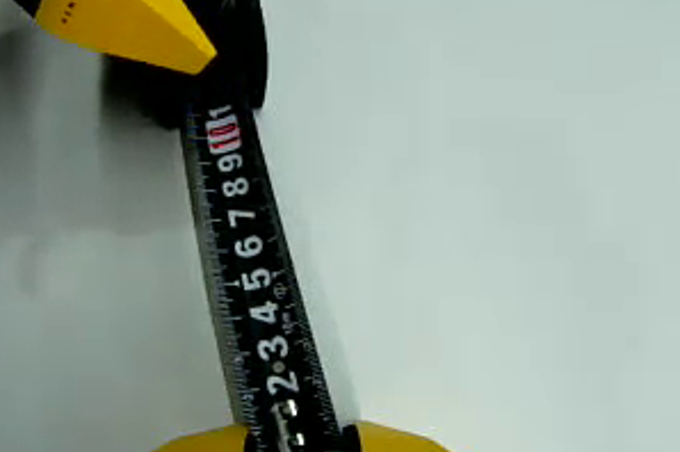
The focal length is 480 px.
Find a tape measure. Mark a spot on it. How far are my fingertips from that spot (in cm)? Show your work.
Where the fingertips would meet: at (315, 406), depth: about 12.5 cm
Tape measure: at (263, 334), depth: about 11.5 cm
Forward = object depth - fingertip depth = 11.5 - 12.5 = -1.0 cm
Right of the fingertips: about -1.3 cm
Down from the fingertips: about -2.5 cm
Straight-line distance = sqrt(forward^2 + right^2 + down^2) = sqrt((-1.0)^2 + (-1.3)^2 + (-2.5)^2) = 3.0 cm
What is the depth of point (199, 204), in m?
0.135
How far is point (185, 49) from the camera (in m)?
0.129
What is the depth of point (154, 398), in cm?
13.2
